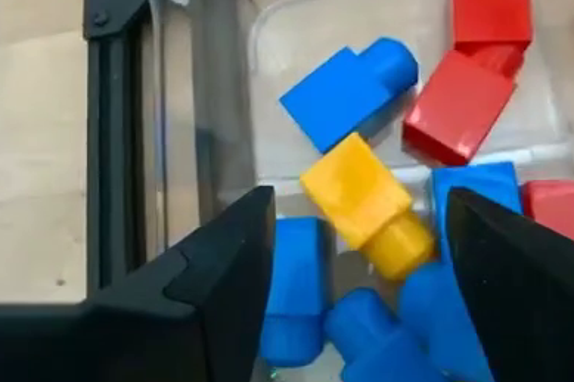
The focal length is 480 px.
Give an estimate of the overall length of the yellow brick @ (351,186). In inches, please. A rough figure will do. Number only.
2
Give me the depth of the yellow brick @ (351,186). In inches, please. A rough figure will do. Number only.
7
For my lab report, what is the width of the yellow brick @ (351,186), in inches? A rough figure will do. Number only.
1
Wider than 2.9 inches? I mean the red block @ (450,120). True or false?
false
